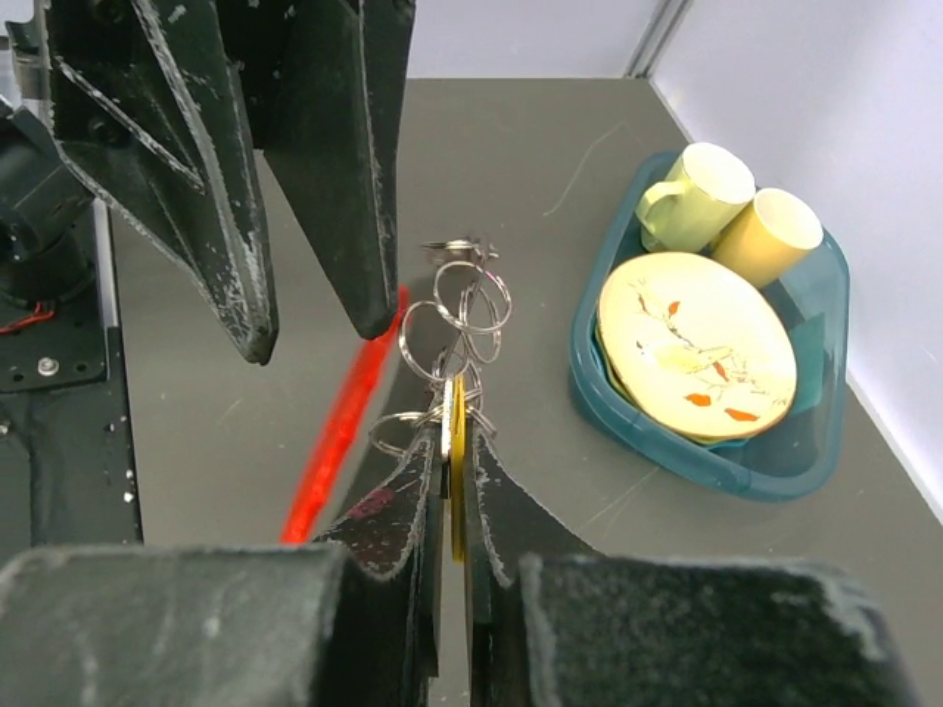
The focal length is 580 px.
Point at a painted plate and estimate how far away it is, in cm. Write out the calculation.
Pixel: (699, 349)
Endpoints: (638, 258), (755, 434)
Size in pixels = √((755 - 638)² + (434 - 258)²) = 211 px
True size ≈ 19.9 cm
Distance from the camera = focal length · true size / size in pixels = 580 · 19.9 / 211 = 54.7 cm
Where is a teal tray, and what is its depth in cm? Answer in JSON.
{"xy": [787, 460], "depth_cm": 49.6}
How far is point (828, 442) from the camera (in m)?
0.484
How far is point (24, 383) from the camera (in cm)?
41.9
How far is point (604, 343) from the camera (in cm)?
52.4
